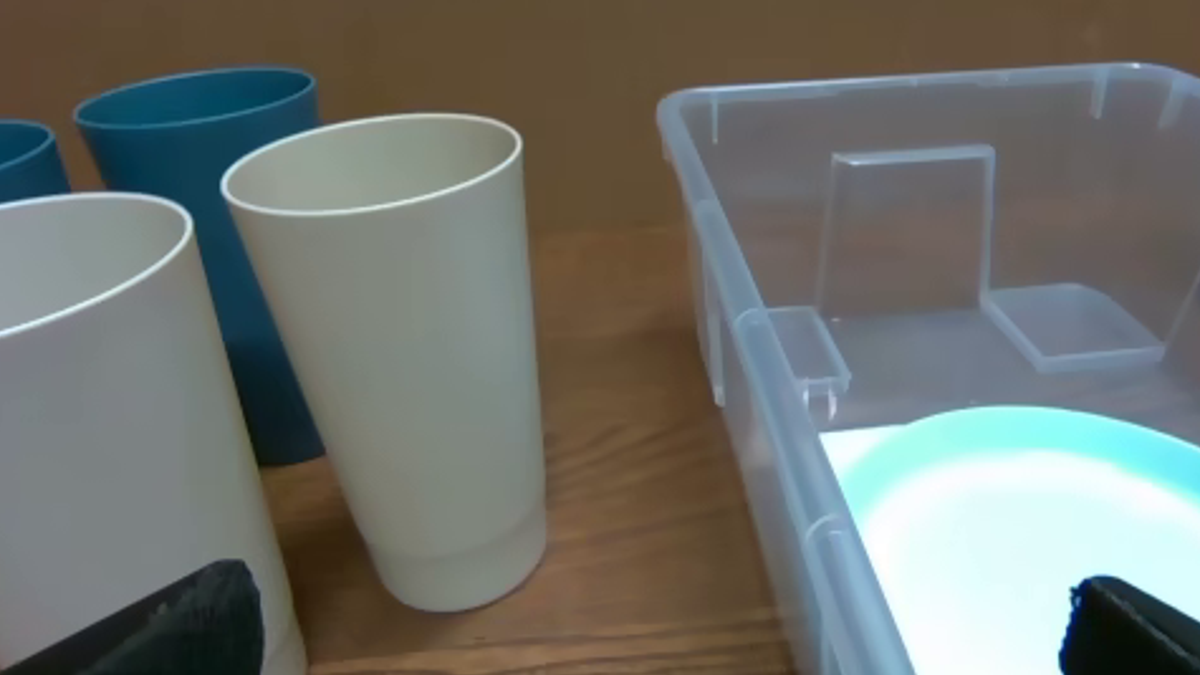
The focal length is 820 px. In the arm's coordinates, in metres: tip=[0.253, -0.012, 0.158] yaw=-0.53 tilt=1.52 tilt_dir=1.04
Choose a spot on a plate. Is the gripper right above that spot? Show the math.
Plate: at (1072, 539)
Spot straight below the gripper: below the image
Error right in the image ≈ 0.147 m
Error up in the image ≈ 0.158 m
Image right, in the arm's axes = (cos(yaw), sin(yaw)) = (cos(-0.53), sin(-0.53)) = (0.863, -0.506)
Image up, in the arm's axes = (-sin(yaw), cos(yaw)) = (0.506, 0.863)
Move = error right × image right + error up × image up = 0.147 × (0.863, -0.506) + 0.158 × (0.506, 0.863) = (0.207, 0.062) m
Goal = tip + move = (0.253, -0.012) + (0.207, 0.062) = (0.460, 0.050) m
Length of the move = √(0.207² + 0.062²) = 0.216 m
Lined up (within 0.02 m)? 0.216 ≥ 0.02, so no
